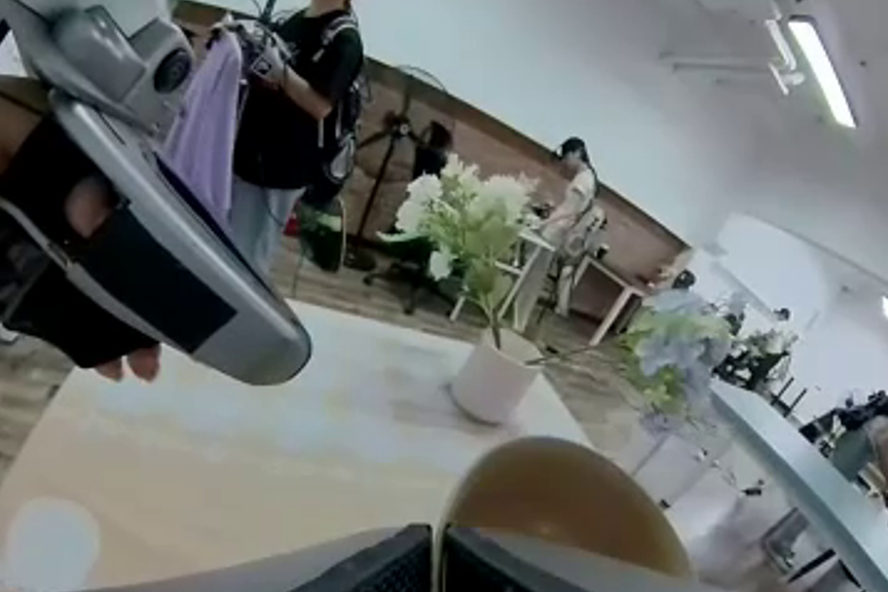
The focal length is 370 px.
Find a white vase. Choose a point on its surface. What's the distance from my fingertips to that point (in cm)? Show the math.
Where the fingertips would meet: at (414, 523), depth ≈ 10.7 cm
White vase: at (496, 376), depth ≈ 40.9 cm
Forward = object depth − fingertip depth = 40.9 − 10.7 = 30.2 cm
Right of the fingertips ≈ 7.1 cm
Down from the fingertips ≈ -1.9 cm
Total distance = √(forward² + right² + down²) = √(30.2² + 7.1² + (-1.9)²) = 31.1 cm
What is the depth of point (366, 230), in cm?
289.5
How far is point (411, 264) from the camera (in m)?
2.77
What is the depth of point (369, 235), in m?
2.93
